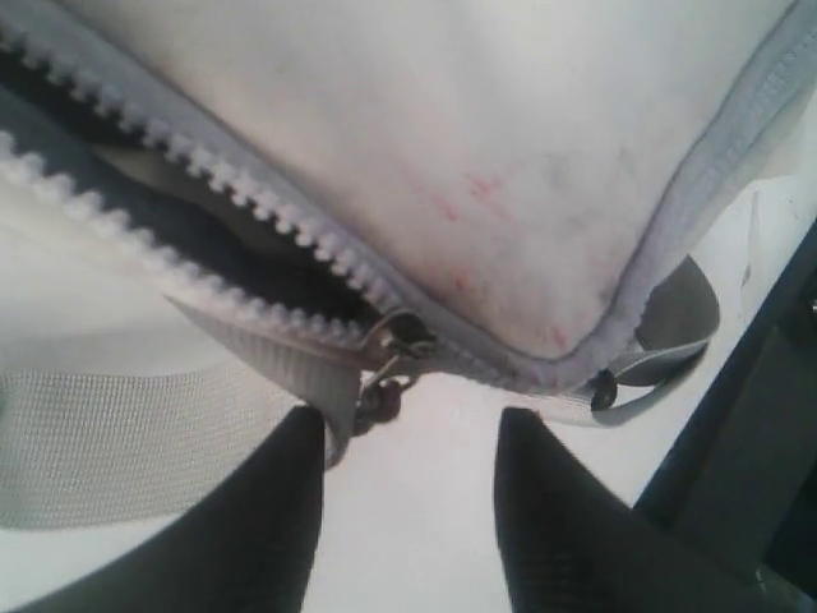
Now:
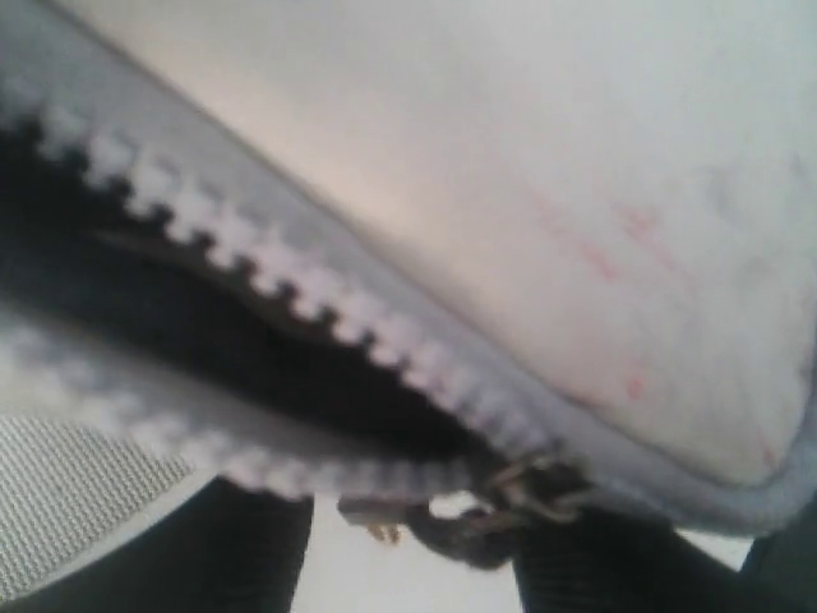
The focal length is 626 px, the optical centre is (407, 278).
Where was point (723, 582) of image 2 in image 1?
on the gripper
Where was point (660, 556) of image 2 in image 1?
on the gripper
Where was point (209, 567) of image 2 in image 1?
on the gripper
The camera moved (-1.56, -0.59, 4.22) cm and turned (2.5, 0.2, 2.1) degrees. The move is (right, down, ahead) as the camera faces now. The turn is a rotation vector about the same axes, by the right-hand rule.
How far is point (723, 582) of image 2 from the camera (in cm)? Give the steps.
Same point in image 1: it moves with the camera, so can't triangulate
Depth ≈ 6.7 cm
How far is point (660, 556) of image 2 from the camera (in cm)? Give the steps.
Same point in image 1: it moves with the camera, so can't triangulate
Depth ≈ 7.2 cm
